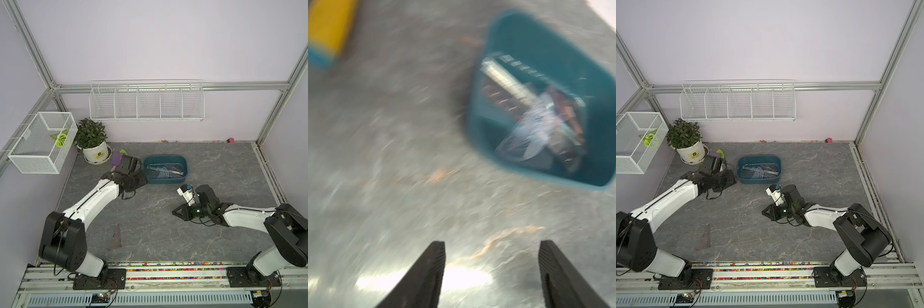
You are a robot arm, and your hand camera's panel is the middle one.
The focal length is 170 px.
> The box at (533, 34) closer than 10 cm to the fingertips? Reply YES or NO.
NO
